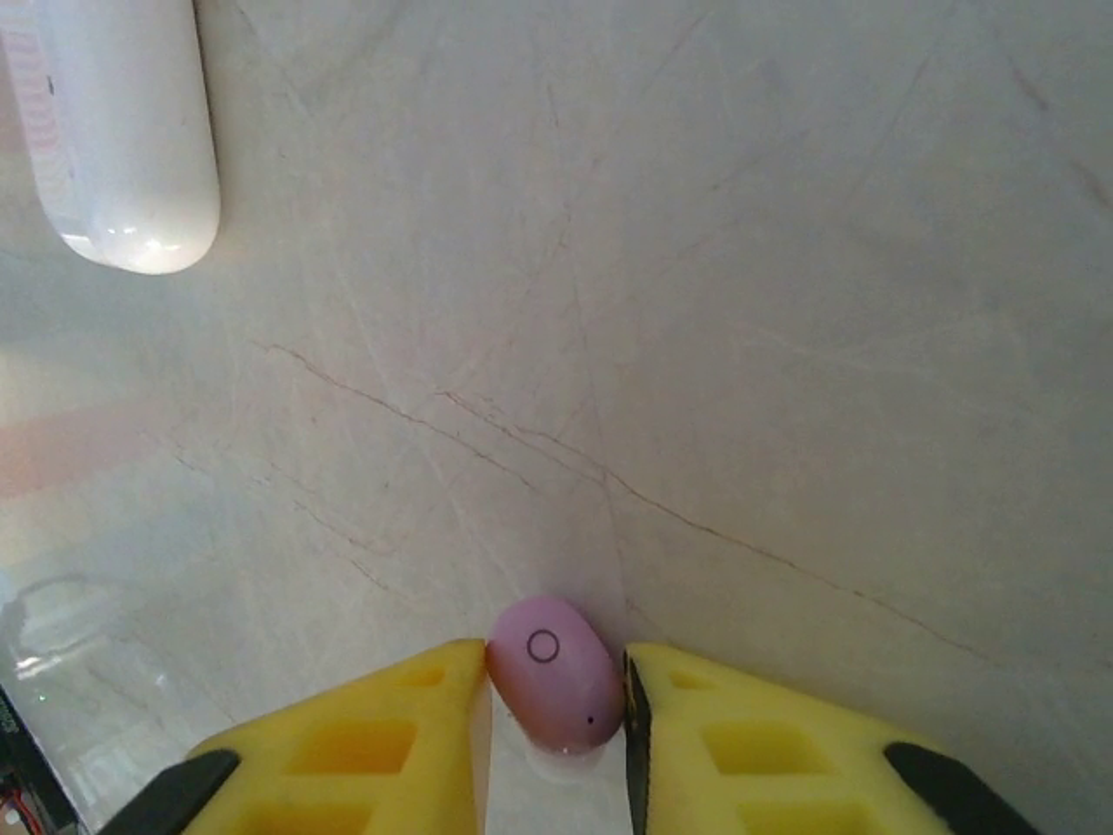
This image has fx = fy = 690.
The lilac earbud length in cm? Reply in plain English. -> My estimate is 2.1 cm.
Can I get the width of the lilac earbud in cm? Reply in plain English. -> Around 1.5 cm across.
Need depth of the lilac earbud from the camera. Give it in cm. Reply in plain English. -> Its depth is about 8.6 cm.
